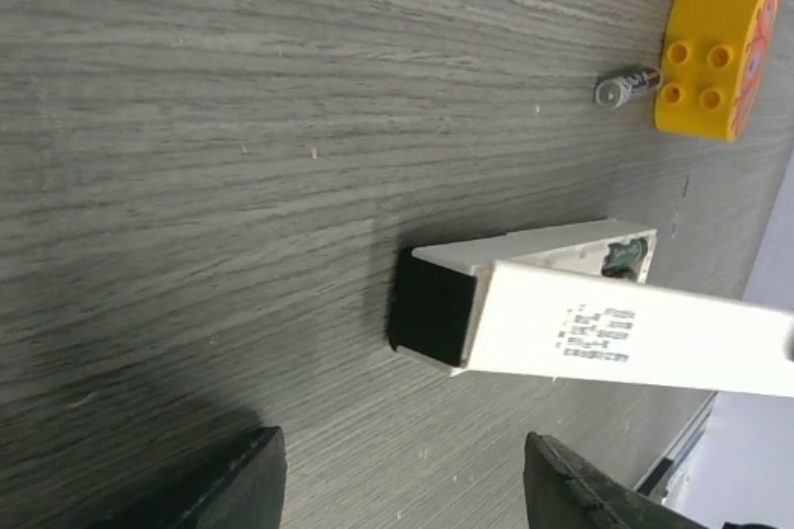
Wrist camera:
### lateral delta fingertips to the orange-yellow toy at pixel <720, 27>
A rough figure will do.
12 cm right or so.

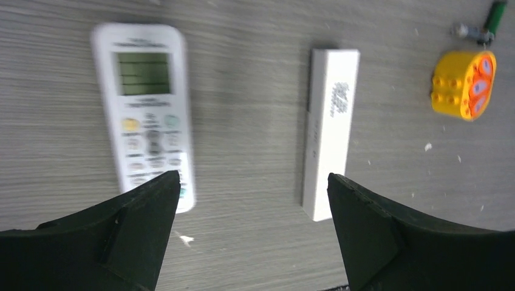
### lateral delta fingertips to the long white remote control at pixel <138, 50>
A rough figure will do.
7 cm left or so.

